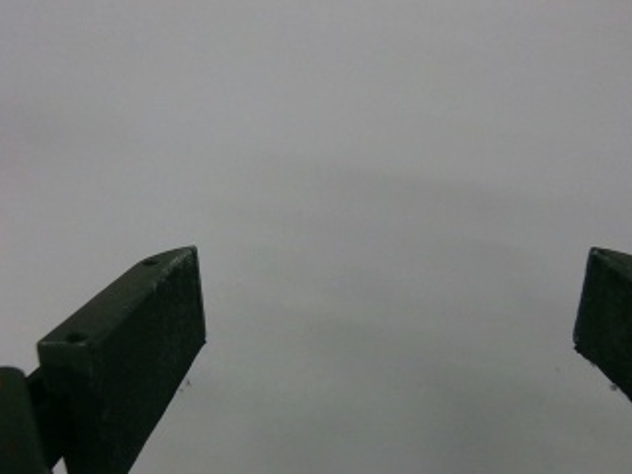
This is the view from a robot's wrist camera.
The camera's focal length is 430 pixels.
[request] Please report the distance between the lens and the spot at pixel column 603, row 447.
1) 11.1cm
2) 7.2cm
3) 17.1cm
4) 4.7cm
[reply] 1
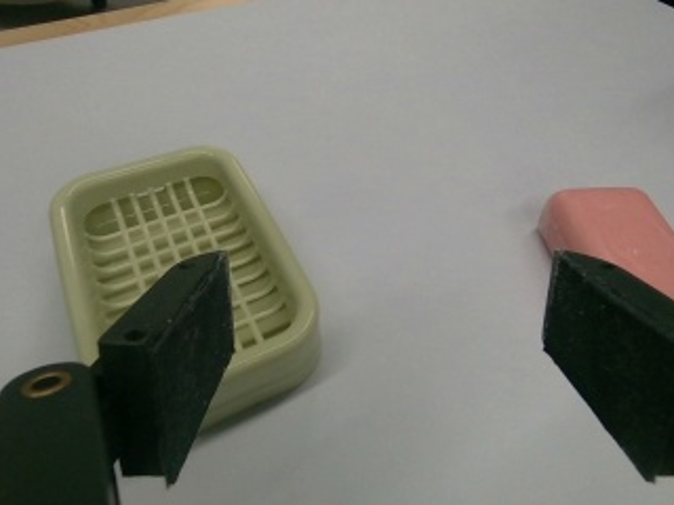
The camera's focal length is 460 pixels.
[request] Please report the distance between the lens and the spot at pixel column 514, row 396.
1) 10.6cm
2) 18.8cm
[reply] 2
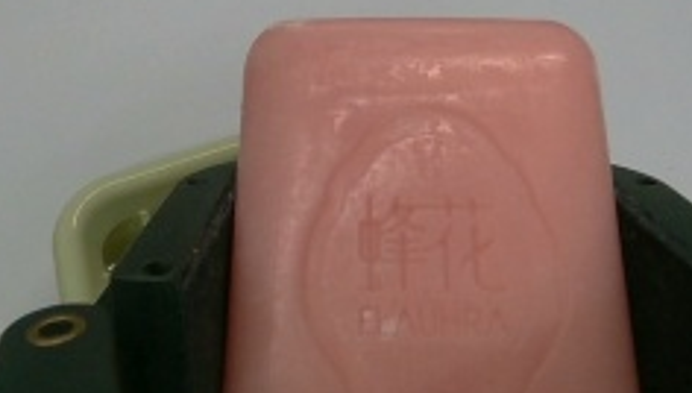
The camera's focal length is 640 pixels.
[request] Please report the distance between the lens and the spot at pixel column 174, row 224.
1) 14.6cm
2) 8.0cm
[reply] 2
